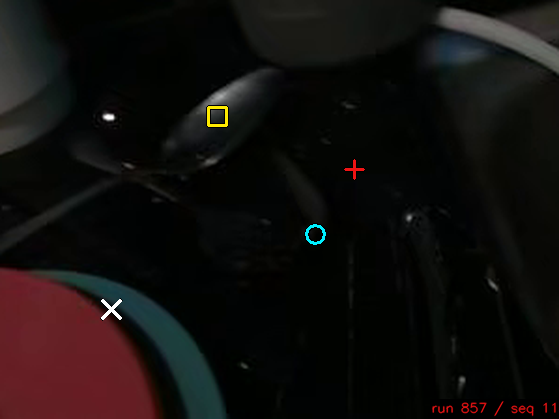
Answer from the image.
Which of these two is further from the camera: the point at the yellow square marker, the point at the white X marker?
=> the point at the yellow square marker
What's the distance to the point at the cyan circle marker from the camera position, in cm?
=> 27.7 cm
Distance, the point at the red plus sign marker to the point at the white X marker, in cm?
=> 10.9 cm
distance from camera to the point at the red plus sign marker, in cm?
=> 30.2 cm
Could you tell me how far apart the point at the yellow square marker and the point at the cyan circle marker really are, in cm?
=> 8.8 cm
